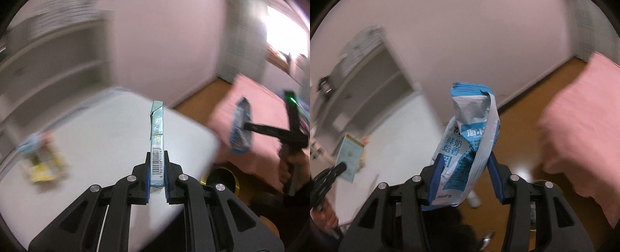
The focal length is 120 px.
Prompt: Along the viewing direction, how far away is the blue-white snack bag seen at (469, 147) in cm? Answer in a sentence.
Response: The blue-white snack bag seen at (469, 147) sits about 11.7 cm away.

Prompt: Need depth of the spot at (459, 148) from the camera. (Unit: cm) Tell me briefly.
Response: 12.0 cm from the camera.

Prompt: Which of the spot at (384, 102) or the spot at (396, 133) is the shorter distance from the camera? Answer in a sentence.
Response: The spot at (396, 133) is nearer the lens.

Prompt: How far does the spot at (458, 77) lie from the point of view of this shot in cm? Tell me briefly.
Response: Maybe 74.4 cm.

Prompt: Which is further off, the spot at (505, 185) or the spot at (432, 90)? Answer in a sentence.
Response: The spot at (432, 90) is deeper.

